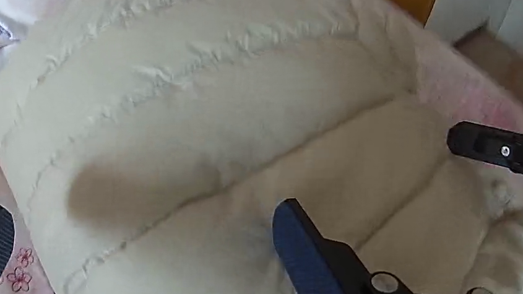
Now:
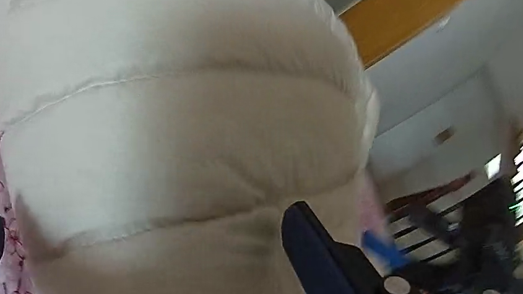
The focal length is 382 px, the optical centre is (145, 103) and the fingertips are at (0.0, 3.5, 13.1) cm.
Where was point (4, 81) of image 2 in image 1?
[15, 177]
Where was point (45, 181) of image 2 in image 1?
[59, 234]
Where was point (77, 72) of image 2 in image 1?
[59, 141]
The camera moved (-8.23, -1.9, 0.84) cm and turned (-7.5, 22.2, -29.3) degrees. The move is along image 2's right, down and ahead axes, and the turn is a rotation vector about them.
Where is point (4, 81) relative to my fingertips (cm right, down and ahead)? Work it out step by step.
Same point in image 1: (15, 177)
Lens distortion: small
With the camera's turn undone = (15, 177) rotated by (7.5, -22.2, 29.3) degrees = (-192, 5)
Disparity in x = -192 - 4 = -196 px
Pixels from centre = -192 - 145 = -337 px
Depth = (focal length × move right - pixels from centre × move ahead) / disparity = (382 × (-8.23) - (-337) × 0.84) / (-196) = (-3143.86 - (-283.08)) / (-196) = -2860.78 / (-196) = 14.6 cm
Right of the camera ≈ -5.7 cm
Down from the camera ≈ -0.9 cm
From the fingertips = (right, down, depth) - fingertips = (-5.7, -0.9, 14.6) - (0.0, 3.5, 13.1) = (-5.7, -4.4, 1.5) cm
Between the fingers? no
